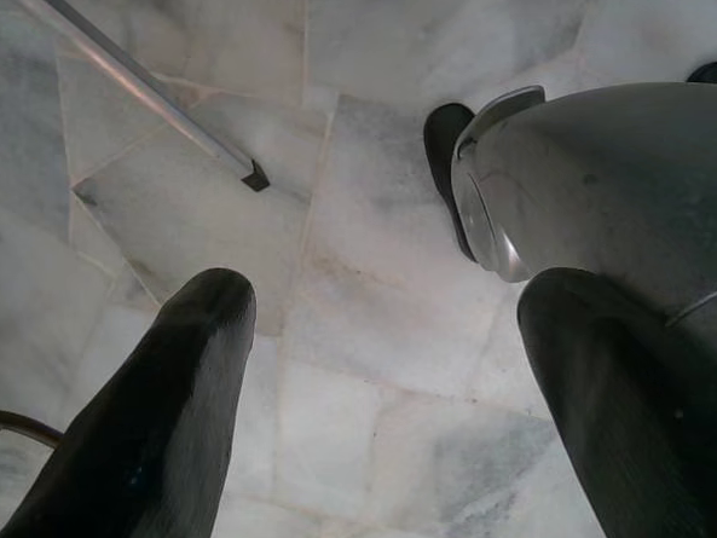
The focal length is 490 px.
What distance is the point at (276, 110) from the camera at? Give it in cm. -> 56.4
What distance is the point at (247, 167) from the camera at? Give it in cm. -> 55.8
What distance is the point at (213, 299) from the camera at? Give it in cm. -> 8.5
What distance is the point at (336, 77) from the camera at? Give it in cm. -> 54.7
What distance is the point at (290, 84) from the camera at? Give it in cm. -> 55.4
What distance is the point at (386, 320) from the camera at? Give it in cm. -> 63.5
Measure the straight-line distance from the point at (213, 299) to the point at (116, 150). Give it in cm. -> 59.5
